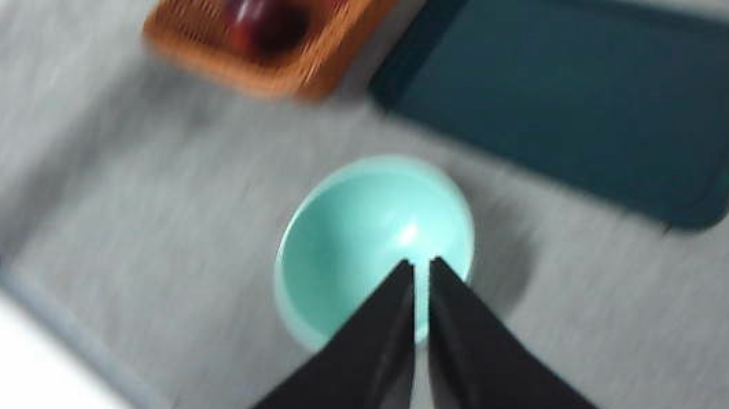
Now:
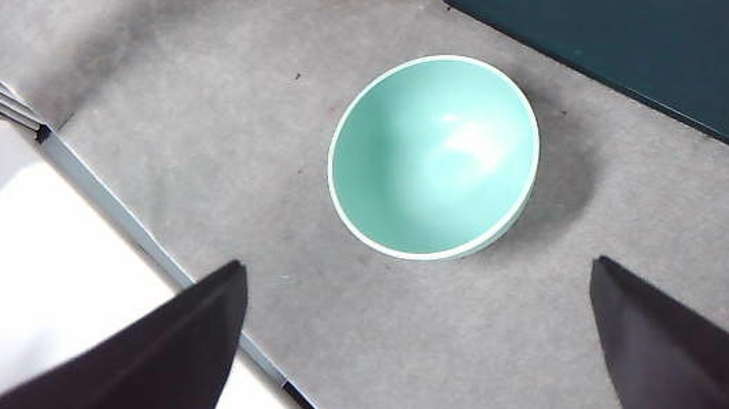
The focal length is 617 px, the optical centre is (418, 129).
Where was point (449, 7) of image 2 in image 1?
[384, 115]
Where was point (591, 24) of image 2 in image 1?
[513, 120]
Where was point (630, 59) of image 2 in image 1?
[551, 149]
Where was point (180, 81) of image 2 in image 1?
[129, 206]
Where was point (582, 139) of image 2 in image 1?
[517, 225]
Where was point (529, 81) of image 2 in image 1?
[463, 176]
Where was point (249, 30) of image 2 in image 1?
[197, 152]
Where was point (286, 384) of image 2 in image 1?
out of view
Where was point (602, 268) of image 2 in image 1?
on the gripper
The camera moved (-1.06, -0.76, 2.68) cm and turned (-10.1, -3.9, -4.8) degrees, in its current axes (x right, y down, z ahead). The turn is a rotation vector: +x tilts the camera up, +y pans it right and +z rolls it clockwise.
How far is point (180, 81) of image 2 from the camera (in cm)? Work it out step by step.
In image 1: (129, 206)
Lens distortion: small
Without the rotation = (129, 206) rotated by (10.1, 3.9, 4.8) degrees = (179, 74)
Shift in y = 74 − 81 = -7 px, too small to triangulate
Depth by eye ≈ 49.2 cm
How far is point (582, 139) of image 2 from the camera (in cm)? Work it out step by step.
In image 1: (517, 225)
Lens distortion: small
Without the rotation = (517, 225) rotated by (10.1, 3.9, 4.8) degrees = (555, 126)
Shift in x = 555 − 582 = -27 px
Pixels from centre = 555 − 418 = 137 px
Depth = (focal length × move right − pixels from centre × move ahead) ÷ shift = (617 × (-1.06) − 137 × 2.68) ÷ (-27) = (-654.02 − 367.16) ÷ (-27) = -1021.18 ÷ (-27) = 37.8 cm
